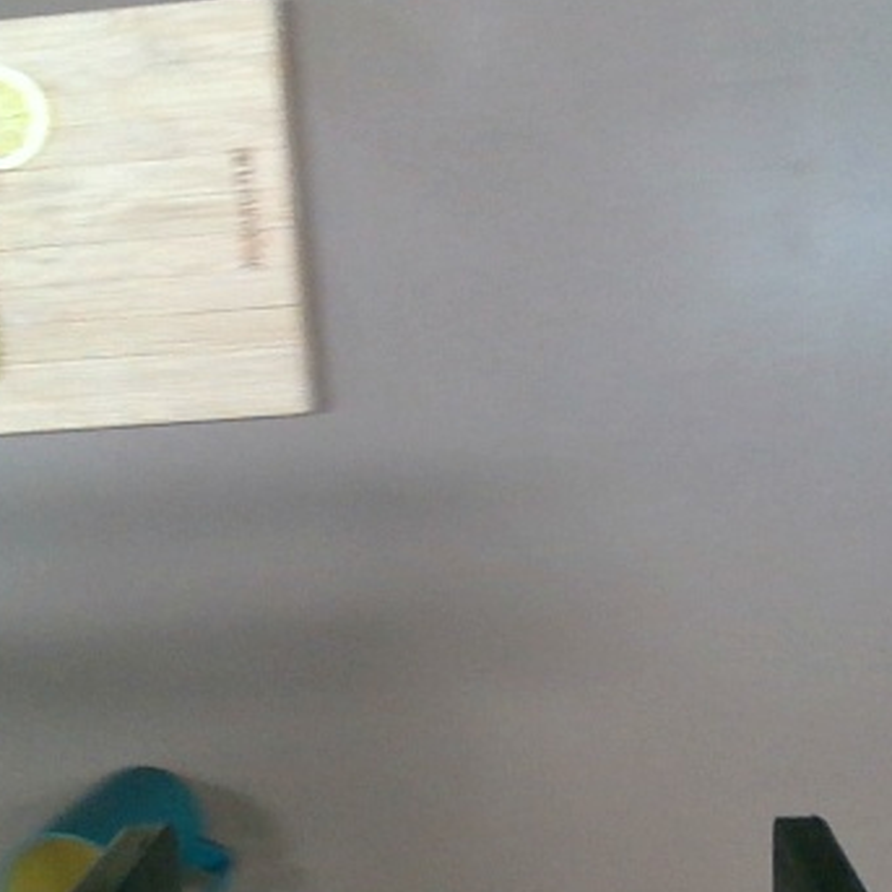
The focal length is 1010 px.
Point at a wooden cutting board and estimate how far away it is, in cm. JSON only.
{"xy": [141, 243], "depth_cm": 58.4}
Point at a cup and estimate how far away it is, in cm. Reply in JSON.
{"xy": [50, 864], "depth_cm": 54.3}
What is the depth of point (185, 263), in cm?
58.4
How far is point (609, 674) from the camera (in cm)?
61.0
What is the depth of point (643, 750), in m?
0.614
